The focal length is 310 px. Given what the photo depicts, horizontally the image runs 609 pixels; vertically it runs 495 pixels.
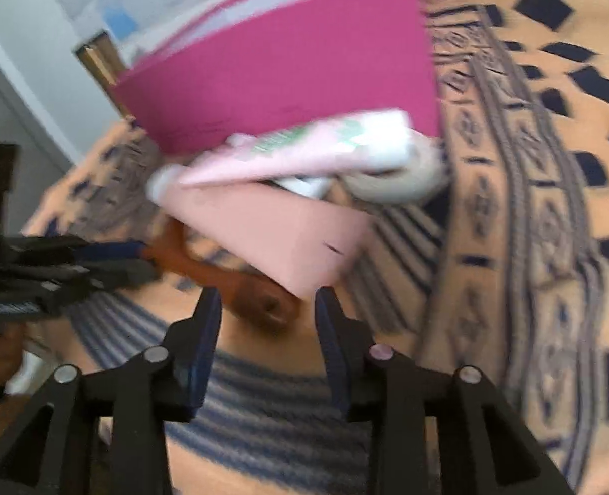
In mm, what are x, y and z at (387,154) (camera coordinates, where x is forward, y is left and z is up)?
(148, -43, 46)

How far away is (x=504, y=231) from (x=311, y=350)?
0.106m

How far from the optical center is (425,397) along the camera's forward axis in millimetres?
70

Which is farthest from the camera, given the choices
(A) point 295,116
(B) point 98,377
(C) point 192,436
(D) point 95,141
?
(D) point 95,141

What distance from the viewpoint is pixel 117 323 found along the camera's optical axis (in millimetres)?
181

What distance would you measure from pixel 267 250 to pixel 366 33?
0.130 m

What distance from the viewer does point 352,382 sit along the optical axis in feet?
0.249

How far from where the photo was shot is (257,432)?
0.375 ft

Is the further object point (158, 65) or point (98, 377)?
point (158, 65)

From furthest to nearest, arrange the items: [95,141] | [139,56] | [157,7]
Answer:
[95,141] > [139,56] > [157,7]

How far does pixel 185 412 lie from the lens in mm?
64

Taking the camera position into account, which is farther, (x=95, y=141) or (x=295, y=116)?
(x=95, y=141)

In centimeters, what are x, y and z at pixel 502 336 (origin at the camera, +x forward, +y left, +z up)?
(10.1, -8.0, -3.7)

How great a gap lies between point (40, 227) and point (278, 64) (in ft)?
1.505

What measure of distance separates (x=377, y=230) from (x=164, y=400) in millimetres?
127

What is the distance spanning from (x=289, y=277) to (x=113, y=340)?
133mm

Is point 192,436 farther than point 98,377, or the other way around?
point 192,436

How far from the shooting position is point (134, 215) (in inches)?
10.22

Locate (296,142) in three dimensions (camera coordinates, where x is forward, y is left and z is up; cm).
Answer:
(16.1, 0.4, 5.7)

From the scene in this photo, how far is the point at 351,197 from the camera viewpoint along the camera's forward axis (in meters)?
0.179

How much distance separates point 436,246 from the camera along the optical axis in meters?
0.138

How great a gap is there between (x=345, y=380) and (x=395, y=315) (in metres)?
0.057

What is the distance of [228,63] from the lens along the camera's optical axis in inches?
7.09
